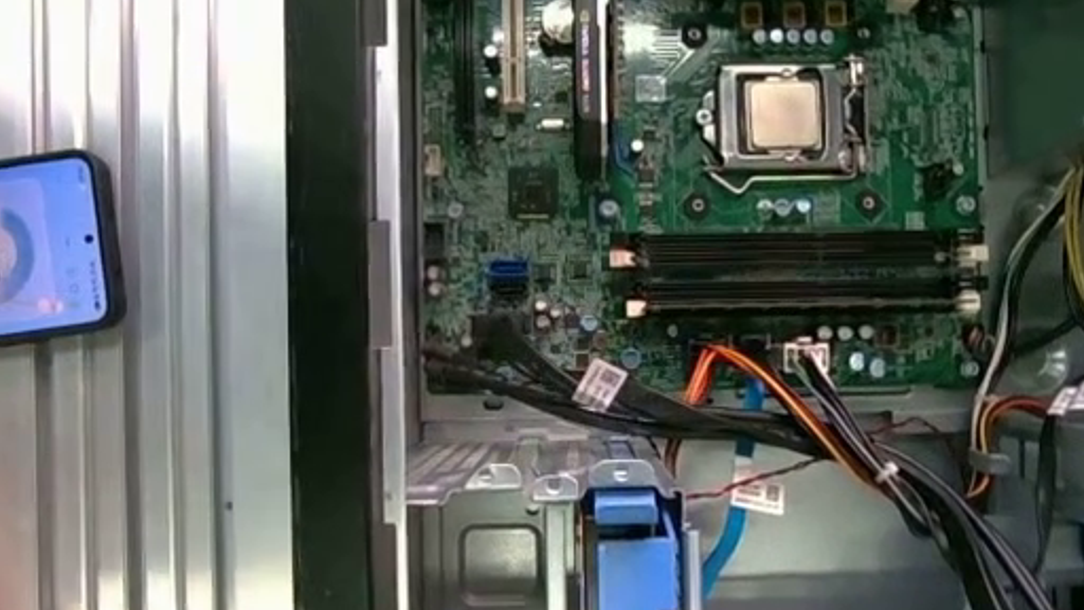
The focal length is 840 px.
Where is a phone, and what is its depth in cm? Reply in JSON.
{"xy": [13, 248], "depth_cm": 36.1}
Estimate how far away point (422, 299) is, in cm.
35.5
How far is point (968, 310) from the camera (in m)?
0.36
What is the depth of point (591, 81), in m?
0.29
